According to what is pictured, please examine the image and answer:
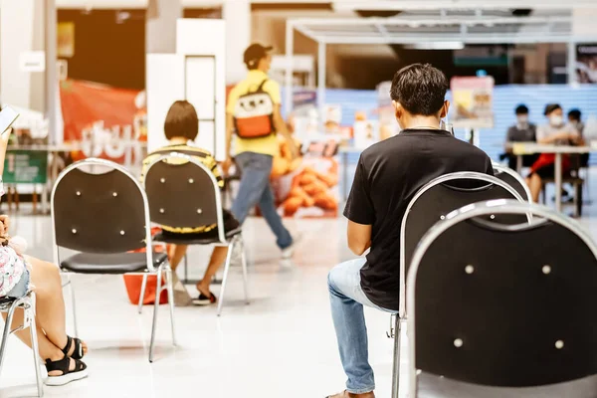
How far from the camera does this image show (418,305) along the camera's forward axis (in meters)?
2.88

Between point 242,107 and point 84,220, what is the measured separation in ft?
13.8

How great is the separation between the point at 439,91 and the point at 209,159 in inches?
139

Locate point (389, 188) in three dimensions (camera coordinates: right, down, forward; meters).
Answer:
(0.26, -0.03, 4.20)

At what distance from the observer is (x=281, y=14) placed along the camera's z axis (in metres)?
18.8

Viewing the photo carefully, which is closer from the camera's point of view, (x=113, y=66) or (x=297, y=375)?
(x=297, y=375)

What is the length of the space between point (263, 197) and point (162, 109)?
974 millimetres

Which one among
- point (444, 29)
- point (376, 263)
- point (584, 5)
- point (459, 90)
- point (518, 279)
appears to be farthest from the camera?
point (444, 29)

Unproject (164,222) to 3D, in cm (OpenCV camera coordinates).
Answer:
(-69, 12, 757)

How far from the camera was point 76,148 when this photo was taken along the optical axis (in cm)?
1635

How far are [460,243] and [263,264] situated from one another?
8.23 meters

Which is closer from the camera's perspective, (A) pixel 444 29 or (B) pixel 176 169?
(B) pixel 176 169

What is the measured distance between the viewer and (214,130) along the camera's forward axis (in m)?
10.5

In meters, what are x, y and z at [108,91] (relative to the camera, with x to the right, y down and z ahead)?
(-2.50, -1.42, 19.32)

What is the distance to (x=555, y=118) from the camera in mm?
16414

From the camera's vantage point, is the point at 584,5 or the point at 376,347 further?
the point at 584,5

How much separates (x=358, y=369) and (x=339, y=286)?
363 millimetres

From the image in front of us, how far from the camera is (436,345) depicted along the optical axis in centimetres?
289

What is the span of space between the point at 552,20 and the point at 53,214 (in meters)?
17.4

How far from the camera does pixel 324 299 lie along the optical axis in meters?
8.57

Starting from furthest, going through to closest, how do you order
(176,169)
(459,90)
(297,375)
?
1. (459,90)
2. (176,169)
3. (297,375)

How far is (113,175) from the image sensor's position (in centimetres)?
604

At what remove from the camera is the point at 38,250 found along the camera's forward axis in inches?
460
